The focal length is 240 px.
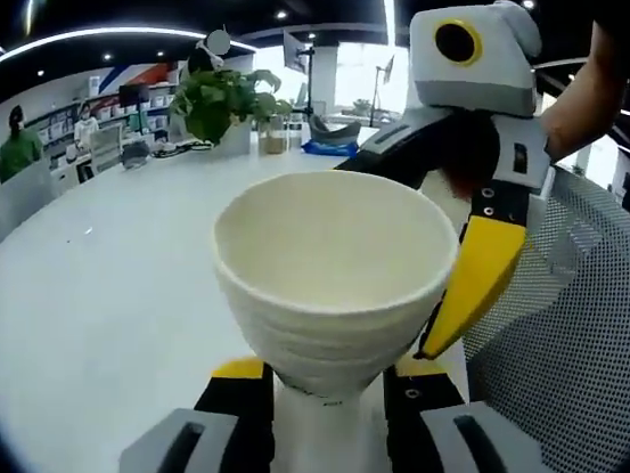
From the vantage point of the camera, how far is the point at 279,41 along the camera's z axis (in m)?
4.128

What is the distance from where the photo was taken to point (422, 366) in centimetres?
8.2

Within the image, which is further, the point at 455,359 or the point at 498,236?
the point at 455,359

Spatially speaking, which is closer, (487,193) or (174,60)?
(487,193)

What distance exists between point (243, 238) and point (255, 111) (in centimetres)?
70.5

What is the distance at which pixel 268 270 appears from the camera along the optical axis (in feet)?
0.305

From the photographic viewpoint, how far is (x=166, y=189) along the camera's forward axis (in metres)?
0.461

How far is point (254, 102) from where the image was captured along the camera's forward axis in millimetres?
624

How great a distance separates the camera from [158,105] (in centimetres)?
403.2

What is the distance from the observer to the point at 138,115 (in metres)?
2.640

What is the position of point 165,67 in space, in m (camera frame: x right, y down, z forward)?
(-3.562, -3.973, 3.811)

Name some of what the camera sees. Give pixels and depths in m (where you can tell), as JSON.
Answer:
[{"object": "potted plant", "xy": [223, 94], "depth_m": 0.554}, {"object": "white table", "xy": [92, 276]}]

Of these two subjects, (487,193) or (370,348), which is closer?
(370,348)

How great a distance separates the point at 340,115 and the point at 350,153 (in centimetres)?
318.7

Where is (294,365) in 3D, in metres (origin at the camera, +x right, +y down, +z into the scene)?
(-0.006, 0.036, 0.060)

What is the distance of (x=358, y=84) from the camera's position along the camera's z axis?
4.279 meters

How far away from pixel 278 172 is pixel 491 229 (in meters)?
0.511

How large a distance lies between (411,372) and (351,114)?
413.4cm
